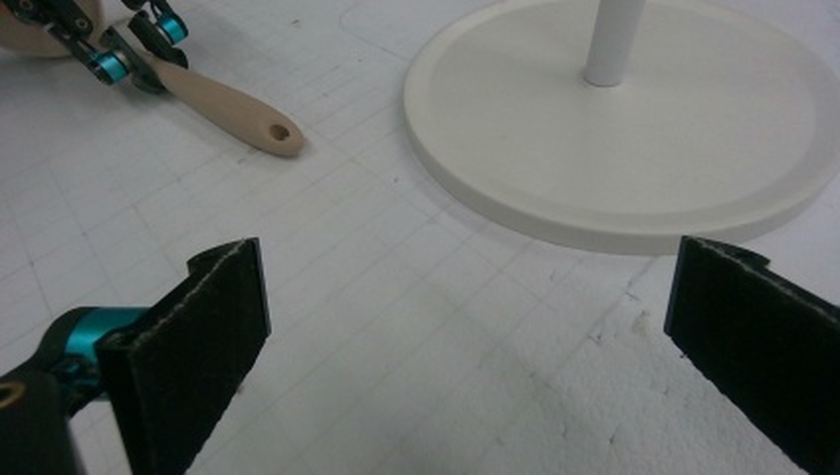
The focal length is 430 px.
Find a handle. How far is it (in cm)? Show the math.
Location: (248, 119)
Edge pixels: (212, 119), (230, 88)
Size in the image = √((230 − 212)² + (119 − 88)²) = 36 px
Actual size ≈ 1.9 cm
Distance from the camera = focal length × actual size / size in the image = 430 × 1.9 / 36 = 22.7 cm
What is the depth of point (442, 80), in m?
0.233
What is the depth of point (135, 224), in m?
0.205
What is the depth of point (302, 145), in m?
0.223
